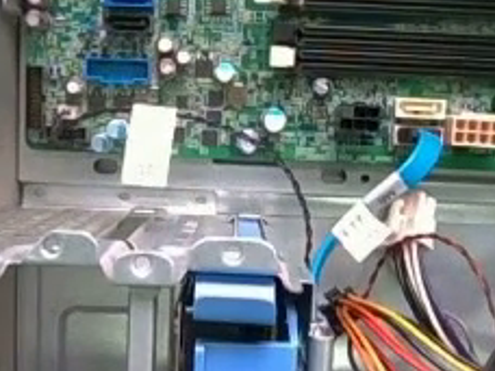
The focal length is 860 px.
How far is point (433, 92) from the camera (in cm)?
29.9
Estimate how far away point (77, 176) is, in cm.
31.6
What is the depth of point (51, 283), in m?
0.328
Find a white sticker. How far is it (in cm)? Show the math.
Pixel: (150, 120)
Edge pixels: (142, 186), (155, 107)
Apparent span = sqrt((155 - 142)^2 + (186 - 107)^2) = 80 px
Actual span: about 2.4 cm
Depth = focal length * actual span / apparent span = 860 * 2.4 / 80 = 25.8 cm
